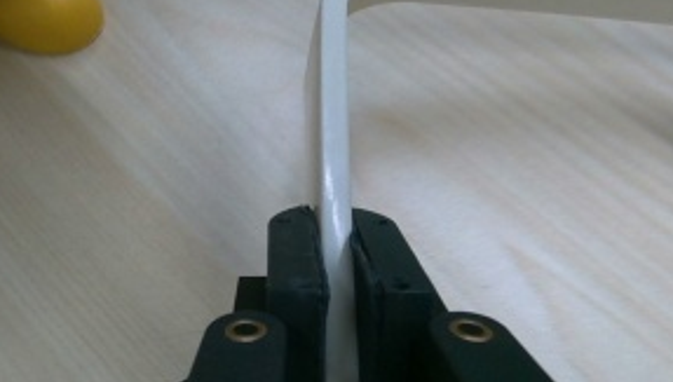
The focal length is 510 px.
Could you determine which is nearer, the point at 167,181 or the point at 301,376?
the point at 301,376

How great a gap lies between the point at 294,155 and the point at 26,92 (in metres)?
0.10

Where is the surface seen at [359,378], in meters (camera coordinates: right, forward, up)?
(0.004, 0.083, -0.031)

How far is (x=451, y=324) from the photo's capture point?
2.81 inches

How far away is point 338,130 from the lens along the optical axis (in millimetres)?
105

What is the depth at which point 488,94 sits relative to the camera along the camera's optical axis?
196 millimetres

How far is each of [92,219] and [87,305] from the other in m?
0.03

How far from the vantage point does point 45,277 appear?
0.480 feet

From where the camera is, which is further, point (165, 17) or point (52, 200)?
point (165, 17)

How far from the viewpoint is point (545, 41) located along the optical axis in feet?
0.69

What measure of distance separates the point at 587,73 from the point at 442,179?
0.252 feet

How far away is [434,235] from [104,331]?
0.349 ft

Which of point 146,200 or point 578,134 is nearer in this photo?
point 146,200

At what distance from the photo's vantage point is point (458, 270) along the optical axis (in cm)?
16.4

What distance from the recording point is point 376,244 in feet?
0.29

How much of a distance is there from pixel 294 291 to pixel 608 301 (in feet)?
0.42

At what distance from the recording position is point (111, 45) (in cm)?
18.6

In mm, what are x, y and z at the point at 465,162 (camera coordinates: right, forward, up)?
(44, 182, 9)

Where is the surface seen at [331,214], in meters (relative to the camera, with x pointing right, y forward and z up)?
(-0.001, 0.095, -0.004)

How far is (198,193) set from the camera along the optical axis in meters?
0.17

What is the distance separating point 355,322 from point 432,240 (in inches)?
3.36

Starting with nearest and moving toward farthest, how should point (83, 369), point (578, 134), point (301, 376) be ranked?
point (301, 376) → point (83, 369) → point (578, 134)

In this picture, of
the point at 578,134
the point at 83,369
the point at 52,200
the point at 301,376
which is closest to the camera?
the point at 301,376
